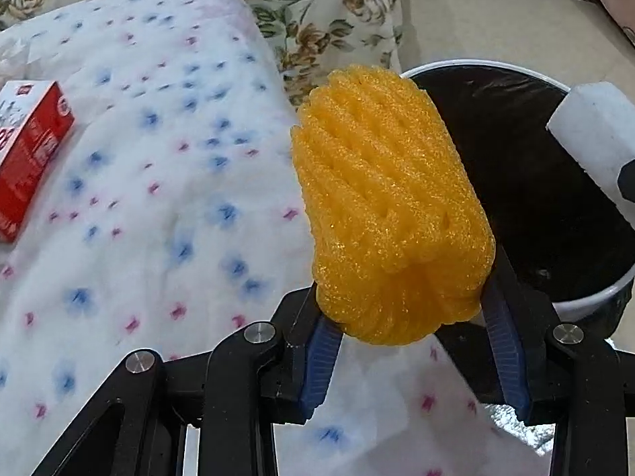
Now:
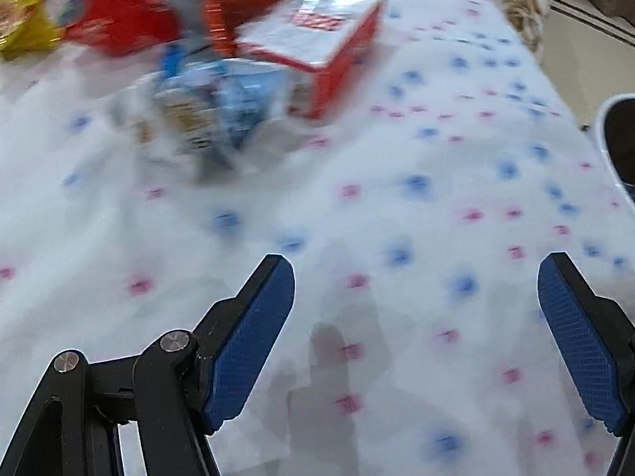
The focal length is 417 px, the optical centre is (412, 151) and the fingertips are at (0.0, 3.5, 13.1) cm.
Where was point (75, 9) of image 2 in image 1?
out of view
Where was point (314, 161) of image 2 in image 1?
[4, 294]
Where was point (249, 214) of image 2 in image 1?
out of view
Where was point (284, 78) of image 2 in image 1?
out of view
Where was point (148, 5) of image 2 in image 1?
out of view
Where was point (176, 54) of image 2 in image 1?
out of view
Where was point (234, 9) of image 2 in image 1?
out of view
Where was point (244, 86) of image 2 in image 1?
out of view
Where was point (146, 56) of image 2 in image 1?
out of view
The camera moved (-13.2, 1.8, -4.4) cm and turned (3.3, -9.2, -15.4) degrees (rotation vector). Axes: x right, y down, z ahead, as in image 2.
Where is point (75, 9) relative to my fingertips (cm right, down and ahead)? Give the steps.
In image 1: out of view, so can't triangulate
Depth ≈ 15.7 cm
Right of the camera ≈ -17.9 cm
Down from the camera ≈ -7.6 cm
Offset = (right, down, depth) − fingertips = (-17.9, -7.6, 15.7) − (0.0, 3.5, 13.1) = (-17.9, -11.1, 2.6) cm
Would the fingertips close on that exact spot? no
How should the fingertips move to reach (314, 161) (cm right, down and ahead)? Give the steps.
In image 1: (4, 294)
Lens distortion: too large to triangulate
Depth ≈ 18.1 cm
Right of the camera = (x − centre x) × depth ÷ focal length = (314 − 412) × 18.1 ÷ 417 = -4.3 cm
Down from the camera = (y − centre y) × depth ÷ focal length = (161 − 151) × 18.1 ÷ 417 = 0.4 cm
Offset = (right, down, depth) − fingertips = (-4.3, 0.4, 18.1) − (0.0, 3.5, 13.1) = (-4.3, -3.1, 5.0) cm
Would the fingertips close on that exact spot? no
